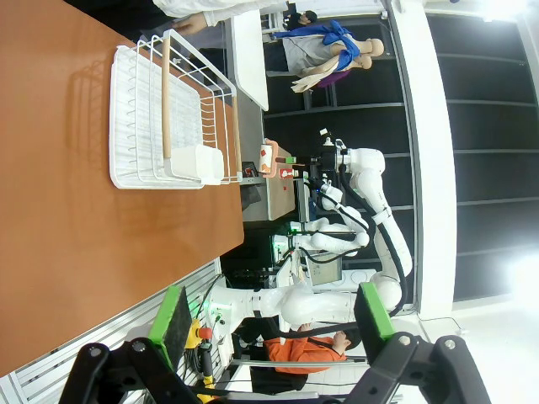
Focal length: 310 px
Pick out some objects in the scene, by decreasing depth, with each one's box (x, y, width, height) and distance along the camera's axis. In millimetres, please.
1. blue scarf: [274, 20, 86, 51], 2595 mm
2. red emergency stop button: [198, 327, 14, 13], 923 mm
3. white wire dish rack: [109, 30, 133, 159], 783 mm

